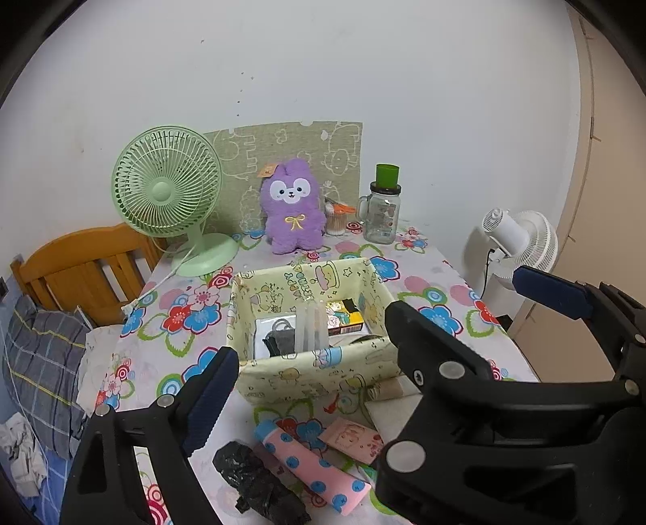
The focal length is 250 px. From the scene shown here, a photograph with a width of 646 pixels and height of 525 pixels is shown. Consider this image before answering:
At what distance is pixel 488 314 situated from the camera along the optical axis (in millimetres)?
397

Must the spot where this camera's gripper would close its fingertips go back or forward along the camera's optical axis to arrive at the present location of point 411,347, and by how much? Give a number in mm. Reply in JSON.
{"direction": "back", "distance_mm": 55}

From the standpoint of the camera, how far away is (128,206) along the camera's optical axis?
0.332m

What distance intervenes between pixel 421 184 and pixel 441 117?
0.722 feet

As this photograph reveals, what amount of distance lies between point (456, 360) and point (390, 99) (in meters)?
0.664

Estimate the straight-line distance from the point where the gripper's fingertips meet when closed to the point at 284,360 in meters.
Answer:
0.107

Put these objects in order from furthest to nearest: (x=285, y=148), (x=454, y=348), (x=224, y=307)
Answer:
(x=285, y=148) > (x=224, y=307) > (x=454, y=348)

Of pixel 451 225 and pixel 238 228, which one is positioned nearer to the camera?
pixel 238 228

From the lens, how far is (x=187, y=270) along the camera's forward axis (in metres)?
0.492

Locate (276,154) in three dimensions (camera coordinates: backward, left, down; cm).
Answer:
(-54.3, 12.1, -31.5)

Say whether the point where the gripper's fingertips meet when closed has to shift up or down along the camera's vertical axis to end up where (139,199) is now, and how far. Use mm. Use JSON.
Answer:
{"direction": "up", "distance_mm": 181}

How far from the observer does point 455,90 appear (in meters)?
0.475

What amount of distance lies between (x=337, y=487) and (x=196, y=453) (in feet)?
0.557

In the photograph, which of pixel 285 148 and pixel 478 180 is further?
pixel 478 180

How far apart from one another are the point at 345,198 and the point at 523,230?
0.591m

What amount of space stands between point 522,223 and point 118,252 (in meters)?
1.294

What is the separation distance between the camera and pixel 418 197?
67.9 cm

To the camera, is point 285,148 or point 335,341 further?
point 285,148

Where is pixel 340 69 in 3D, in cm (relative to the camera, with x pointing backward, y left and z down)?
(-42.9, -3.5, -50.9)

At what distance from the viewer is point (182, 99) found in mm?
394

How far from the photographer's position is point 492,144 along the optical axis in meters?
0.588

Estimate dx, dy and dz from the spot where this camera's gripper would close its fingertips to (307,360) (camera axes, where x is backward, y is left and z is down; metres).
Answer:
(-0.096, 0.017, 0.038)

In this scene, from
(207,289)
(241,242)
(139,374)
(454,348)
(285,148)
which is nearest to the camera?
(454,348)

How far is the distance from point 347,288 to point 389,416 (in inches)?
7.88

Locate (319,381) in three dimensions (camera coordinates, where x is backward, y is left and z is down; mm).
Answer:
(-255, 6, 107)

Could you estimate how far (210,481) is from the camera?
19.1cm

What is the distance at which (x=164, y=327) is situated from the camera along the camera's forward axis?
14.70 inches
